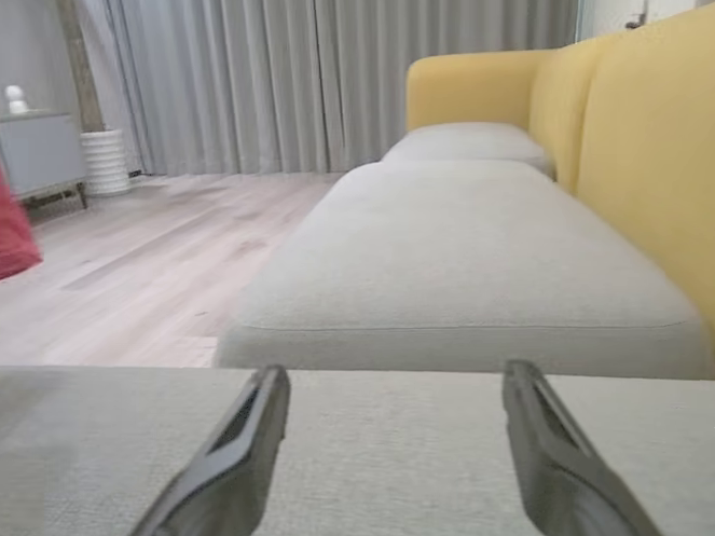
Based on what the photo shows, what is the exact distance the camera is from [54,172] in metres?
2.776

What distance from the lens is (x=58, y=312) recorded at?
1.591m

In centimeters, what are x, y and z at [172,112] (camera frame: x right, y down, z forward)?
(-127.3, -105.8, 391.1)

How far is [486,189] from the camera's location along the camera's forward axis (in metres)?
1.053

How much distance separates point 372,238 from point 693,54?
0.523 metres

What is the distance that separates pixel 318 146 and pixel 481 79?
1413 millimetres

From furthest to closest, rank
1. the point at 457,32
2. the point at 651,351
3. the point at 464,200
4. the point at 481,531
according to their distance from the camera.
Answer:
the point at 457,32 > the point at 464,200 > the point at 651,351 > the point at 481,531

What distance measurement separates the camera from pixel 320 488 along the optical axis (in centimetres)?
25.8

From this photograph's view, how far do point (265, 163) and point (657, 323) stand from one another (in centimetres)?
355.4

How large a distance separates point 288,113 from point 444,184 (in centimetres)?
286.5

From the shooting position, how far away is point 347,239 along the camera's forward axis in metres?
0.774

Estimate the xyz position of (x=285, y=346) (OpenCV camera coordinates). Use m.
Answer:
(-0.077, 0.085, 0.571)

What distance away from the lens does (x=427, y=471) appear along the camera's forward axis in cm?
26.6

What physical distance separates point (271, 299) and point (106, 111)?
3.615 m

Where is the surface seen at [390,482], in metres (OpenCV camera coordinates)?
(0.017, 0.110, 0.260)

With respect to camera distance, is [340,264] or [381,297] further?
[340,264]

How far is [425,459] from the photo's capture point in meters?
0.277

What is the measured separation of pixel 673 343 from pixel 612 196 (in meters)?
0.627

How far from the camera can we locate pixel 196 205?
2.931 meters

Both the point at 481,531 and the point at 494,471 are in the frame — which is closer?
the point at 481,531

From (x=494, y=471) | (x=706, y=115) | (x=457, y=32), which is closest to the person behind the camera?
(x=494, y=471)

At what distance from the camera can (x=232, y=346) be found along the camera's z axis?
590 millimetres
